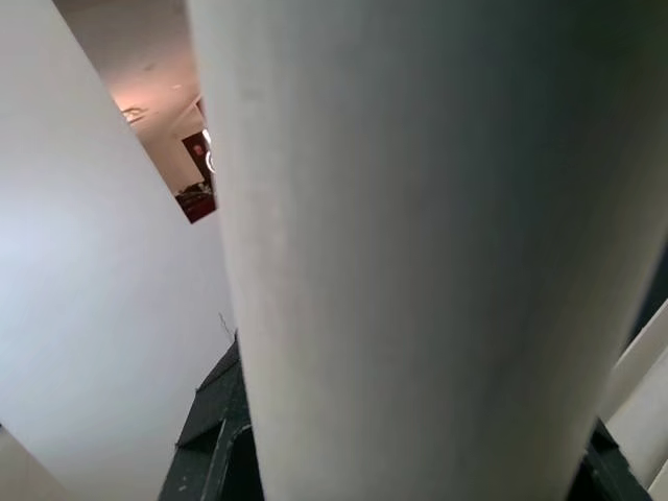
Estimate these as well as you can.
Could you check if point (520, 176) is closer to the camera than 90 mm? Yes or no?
yes

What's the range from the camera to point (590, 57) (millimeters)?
Estimated at 43 mm.

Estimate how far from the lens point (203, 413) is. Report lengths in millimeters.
70 mm or so.

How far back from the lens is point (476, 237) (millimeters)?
47 mm from the camera.

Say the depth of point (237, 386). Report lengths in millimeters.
Somewhere near 71 mm.

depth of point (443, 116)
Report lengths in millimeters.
Looks like 44 mm.

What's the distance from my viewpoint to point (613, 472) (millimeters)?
63 mm or so.

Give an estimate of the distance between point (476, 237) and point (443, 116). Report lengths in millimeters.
Estimated: 14 mm.

